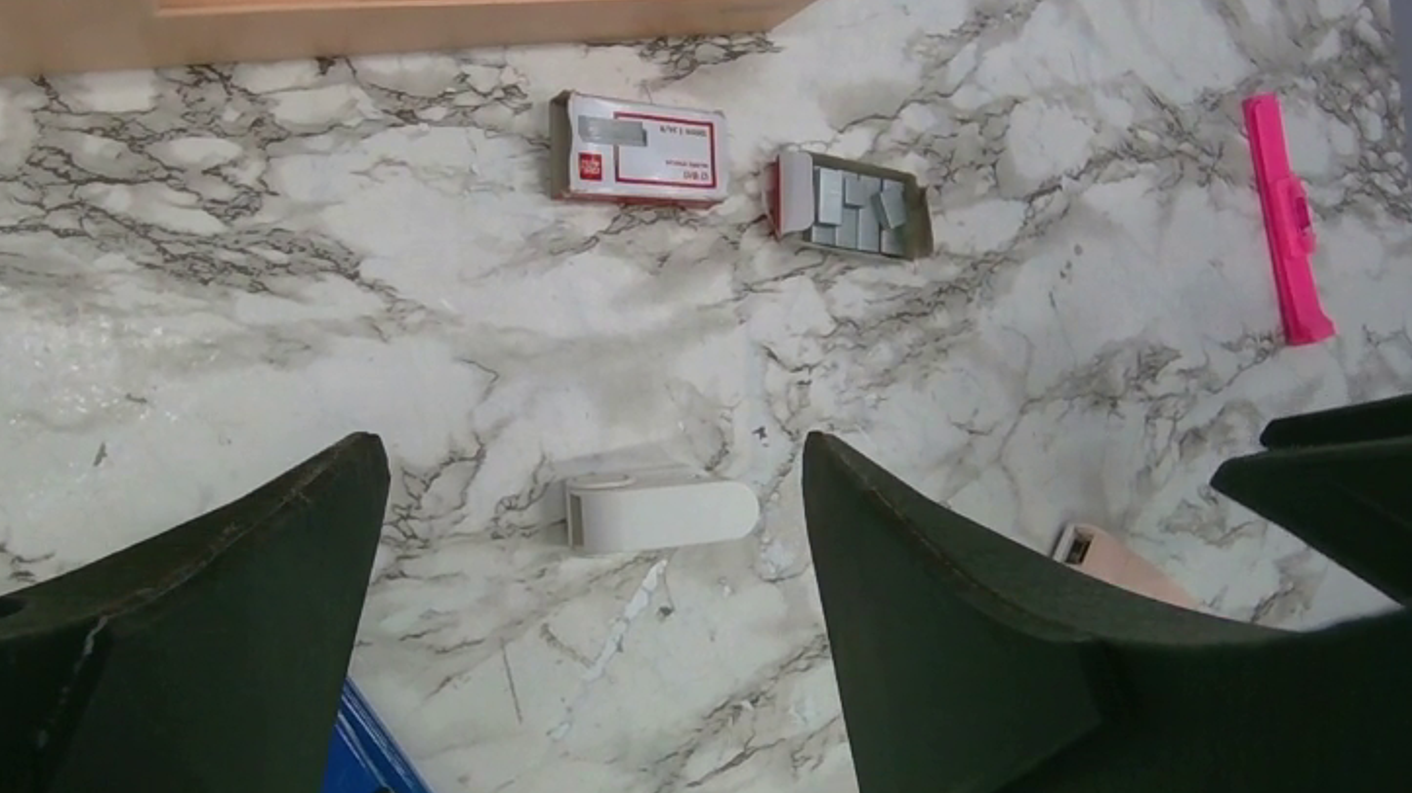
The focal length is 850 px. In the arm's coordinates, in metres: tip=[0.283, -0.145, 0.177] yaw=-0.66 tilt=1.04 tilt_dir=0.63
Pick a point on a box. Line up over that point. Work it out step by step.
Box: at (639, 153)
Spot straight below the gripper: (406, 440)
Offset right in the image ≈ 0.081 m
Offset up in the image ≈ 0.109 m
Image right, in the arm's axes = (cos(yaw), sin(yaw)) = (cos(-0.66), sin(-0.66)) = (0.790, -0.613)
Image up, in the arm's axes = (-sin(yaw), cos(yaw)) = (0.613, 0.790)
Move = offset right × image right + offset up × image up = 0.081 × (0.790, -0.613) + 0.109 × (0.613, 0.790) = (0.131, 0.036) m
Target = tip + move = (0.283, -0.145) + (0.131, 0.036) = (0.414, -0.109) m
Distance to move = √(0.131² + 0.036²) = 0.136 m
Lined up to begin with (within 0.02 m)? 0.136 ≥ 0.02, so no
